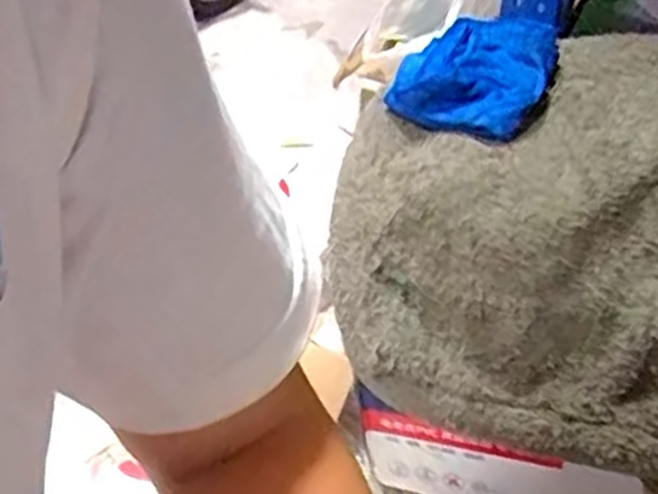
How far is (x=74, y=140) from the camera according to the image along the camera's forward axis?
23.3 cm

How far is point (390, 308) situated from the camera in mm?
886

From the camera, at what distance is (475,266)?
85.0 cm

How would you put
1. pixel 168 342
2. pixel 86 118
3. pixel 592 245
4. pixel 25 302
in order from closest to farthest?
pixel 86 118 → pixel 25 302 → pixel 168 342 → pixel 592 245

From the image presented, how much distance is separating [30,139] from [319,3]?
1858 millimetres

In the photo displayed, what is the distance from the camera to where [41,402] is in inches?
11.91

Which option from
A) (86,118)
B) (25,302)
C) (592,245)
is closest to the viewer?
(86,118)

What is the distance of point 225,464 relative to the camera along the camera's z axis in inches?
14.22

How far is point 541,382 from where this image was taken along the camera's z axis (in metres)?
0.88

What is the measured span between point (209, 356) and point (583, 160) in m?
0.61

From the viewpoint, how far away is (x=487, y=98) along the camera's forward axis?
916 millimetres

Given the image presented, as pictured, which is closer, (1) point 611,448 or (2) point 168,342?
(2) point 168,342

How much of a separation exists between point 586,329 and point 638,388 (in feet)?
0.27

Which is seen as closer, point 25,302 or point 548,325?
point 25,302

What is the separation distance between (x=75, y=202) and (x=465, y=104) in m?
0.72

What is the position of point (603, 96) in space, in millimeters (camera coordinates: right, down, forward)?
(291, -160, 889)

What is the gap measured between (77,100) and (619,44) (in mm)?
795

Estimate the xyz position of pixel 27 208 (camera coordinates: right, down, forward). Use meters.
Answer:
(-0.080, -0.010, 0.235)

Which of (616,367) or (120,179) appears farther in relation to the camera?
(616,367)

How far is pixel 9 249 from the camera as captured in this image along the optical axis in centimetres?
23.8

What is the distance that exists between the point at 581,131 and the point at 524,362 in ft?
0.82

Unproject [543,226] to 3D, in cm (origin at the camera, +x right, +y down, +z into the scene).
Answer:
(21.3, -2.0, 82.7)

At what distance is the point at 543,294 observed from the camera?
0.84 metres
